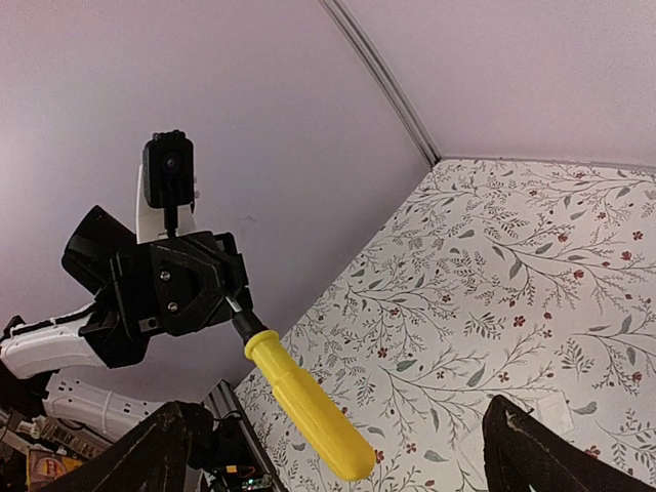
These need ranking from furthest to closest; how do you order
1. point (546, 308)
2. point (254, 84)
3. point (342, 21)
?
1. point (342, 21)
2. point (254, 84)
3. point (546, 308)

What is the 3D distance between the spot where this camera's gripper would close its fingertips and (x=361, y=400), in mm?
413

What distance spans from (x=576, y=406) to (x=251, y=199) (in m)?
0.618

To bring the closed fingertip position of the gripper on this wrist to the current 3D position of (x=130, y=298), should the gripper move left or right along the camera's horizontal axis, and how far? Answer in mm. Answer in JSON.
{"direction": "left", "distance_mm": 144}

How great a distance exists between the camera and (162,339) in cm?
61.9

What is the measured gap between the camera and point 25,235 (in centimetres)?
45.5

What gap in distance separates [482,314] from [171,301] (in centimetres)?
39.5

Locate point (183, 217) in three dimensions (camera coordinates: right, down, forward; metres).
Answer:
(-0.112, -0.020, 0.253)

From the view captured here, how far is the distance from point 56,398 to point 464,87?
864 millimetres

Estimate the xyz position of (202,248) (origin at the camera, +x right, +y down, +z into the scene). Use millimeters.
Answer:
(-76, 3, 201)

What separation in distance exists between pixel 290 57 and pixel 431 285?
1.686ft

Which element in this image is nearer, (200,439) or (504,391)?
(504,391)

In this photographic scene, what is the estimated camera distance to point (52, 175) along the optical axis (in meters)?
0.466

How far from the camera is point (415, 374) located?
0.445 meters

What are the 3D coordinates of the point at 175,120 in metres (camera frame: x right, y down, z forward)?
(-0.275, -0.221, 0.559)

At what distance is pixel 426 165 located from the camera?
0.865 metres

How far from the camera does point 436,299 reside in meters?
0.518

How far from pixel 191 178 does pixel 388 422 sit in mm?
375

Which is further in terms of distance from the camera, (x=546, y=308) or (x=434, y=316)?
(x=434, y=316)

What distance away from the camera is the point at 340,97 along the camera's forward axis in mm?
712

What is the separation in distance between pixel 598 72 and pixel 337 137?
52.4 cm

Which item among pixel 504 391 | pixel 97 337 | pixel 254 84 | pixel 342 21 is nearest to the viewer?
pixel 97 337

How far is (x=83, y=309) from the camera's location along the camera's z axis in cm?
32.7

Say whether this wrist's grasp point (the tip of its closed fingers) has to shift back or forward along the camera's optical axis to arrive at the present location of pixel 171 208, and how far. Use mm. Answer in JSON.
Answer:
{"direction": "forward", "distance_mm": 150}

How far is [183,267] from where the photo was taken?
0.221 metres

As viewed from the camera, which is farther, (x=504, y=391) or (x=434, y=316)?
(x=434, y=316)

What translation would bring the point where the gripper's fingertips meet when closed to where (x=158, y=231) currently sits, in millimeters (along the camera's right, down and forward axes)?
(-131, -62, 151)
